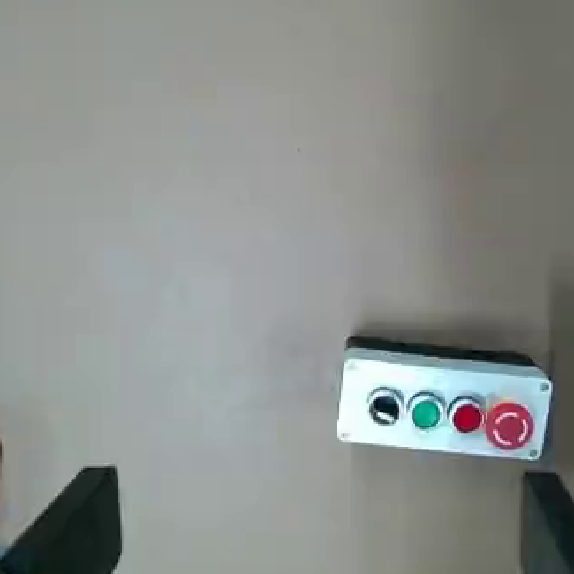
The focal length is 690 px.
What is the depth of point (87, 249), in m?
0.600
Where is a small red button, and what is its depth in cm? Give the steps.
Position in the image: (509, 424)
Opposite edges: (484, 426), (534, 426)
Size in the image = 534 - 484 = 50 px
Actual size ~ 3.9 cm
Distance from the camera = focal length * actual size / size in the image = 690 * 3.9 / 50 = 53.8 cm
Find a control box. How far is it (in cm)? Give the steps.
Position in the image: (407, 394)
Opposite edges: (342, 388), (547, 410)
Size in the image = sqrt((547 - 342)**2 + (410 - 388)**2) = 206 px
Actual size ~ 16.8 cm
Distance from the camera = focal length * actual size / size in the image = 690 * 16.8 / 206 = 56.3 cm
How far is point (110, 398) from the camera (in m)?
0.622
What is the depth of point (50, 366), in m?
0.616
